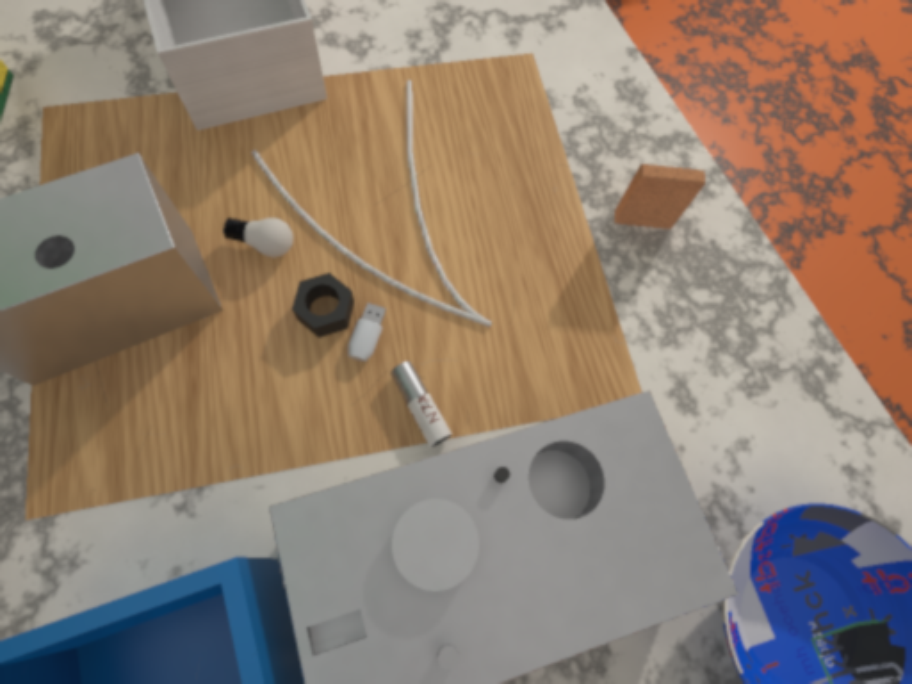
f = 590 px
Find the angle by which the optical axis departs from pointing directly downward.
21°.
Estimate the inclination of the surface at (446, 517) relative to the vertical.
90°.
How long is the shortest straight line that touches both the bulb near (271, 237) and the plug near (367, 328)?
6 centimeters.
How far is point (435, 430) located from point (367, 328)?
7 centimeters.
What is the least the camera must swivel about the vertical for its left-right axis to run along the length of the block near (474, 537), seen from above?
17°.
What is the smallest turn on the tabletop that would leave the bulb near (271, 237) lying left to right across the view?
12°.
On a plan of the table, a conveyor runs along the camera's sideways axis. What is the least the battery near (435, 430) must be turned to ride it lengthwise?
60°.
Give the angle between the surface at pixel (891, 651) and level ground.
48°.
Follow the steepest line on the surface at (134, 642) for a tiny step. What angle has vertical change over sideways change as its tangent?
0°.
